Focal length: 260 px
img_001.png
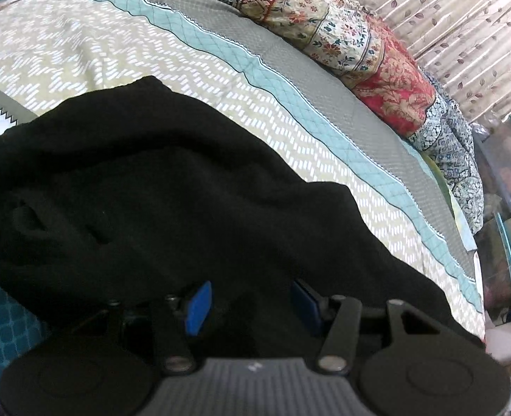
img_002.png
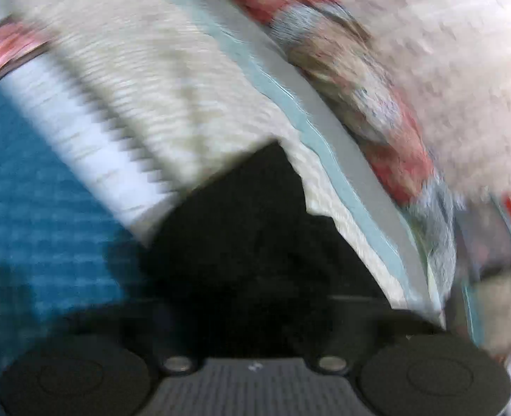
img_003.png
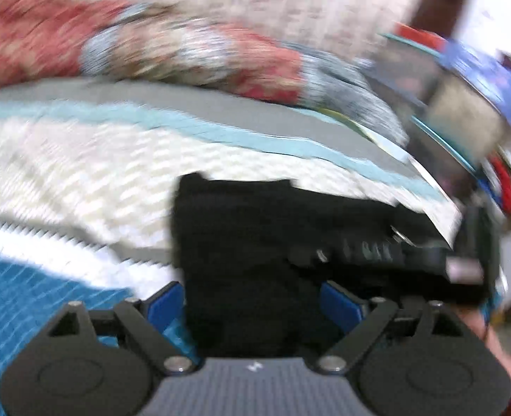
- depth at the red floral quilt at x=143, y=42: 55 cm
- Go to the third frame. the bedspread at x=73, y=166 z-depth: 27 cm
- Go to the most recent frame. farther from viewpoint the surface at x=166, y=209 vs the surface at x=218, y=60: the surface at x=218, y=60
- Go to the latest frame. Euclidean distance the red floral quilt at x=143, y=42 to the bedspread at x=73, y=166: 48 cm
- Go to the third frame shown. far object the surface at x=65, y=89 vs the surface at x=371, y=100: the surface at x=371, y=100
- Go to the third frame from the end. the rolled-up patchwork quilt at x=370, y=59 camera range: 51 cm
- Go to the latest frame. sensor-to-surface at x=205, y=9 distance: 103 cm
